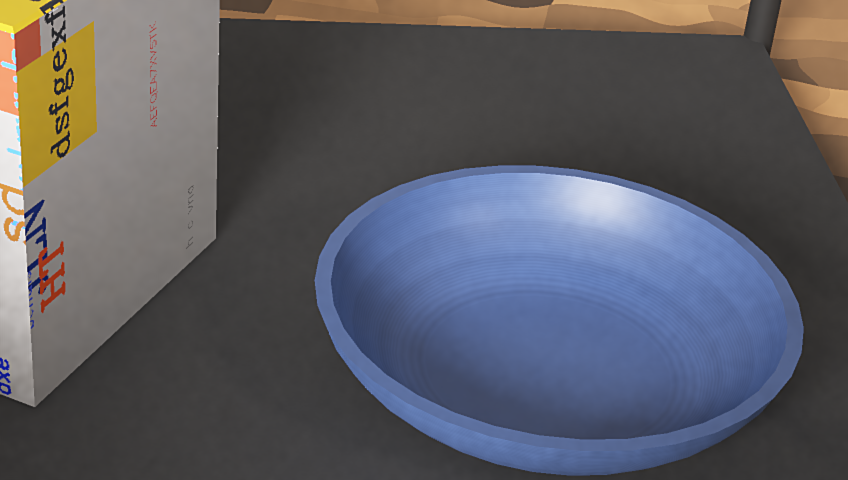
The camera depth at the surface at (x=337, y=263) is 33.3 centimeters.
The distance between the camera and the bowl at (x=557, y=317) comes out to 35.2 centimeters.
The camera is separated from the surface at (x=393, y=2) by 49.7 centimeters.
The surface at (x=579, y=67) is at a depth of 45.4 centimeters.
